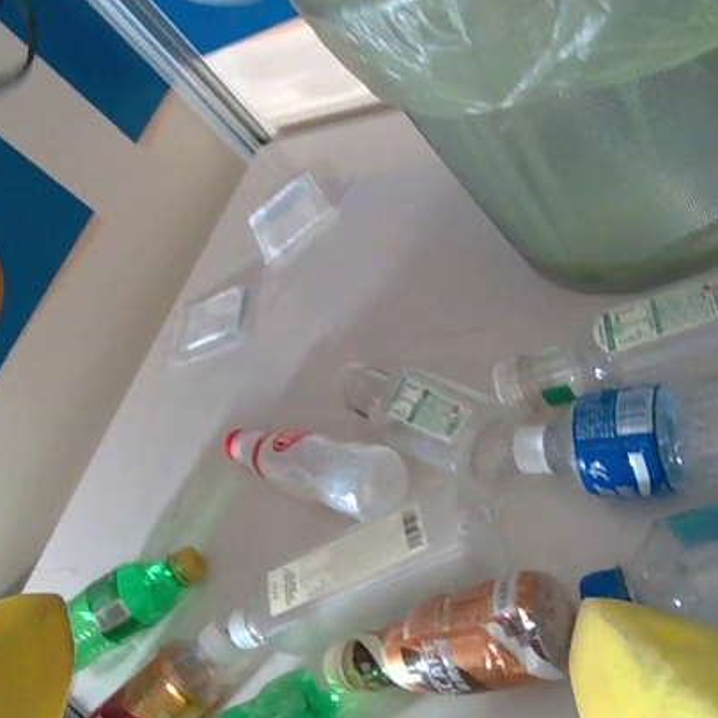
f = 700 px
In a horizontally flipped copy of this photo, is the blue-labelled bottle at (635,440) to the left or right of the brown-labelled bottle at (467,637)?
left

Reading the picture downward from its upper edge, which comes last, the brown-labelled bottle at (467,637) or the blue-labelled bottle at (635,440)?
the brown-labelled bottle

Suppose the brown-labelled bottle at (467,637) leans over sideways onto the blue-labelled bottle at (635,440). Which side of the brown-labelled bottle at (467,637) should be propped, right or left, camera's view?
right

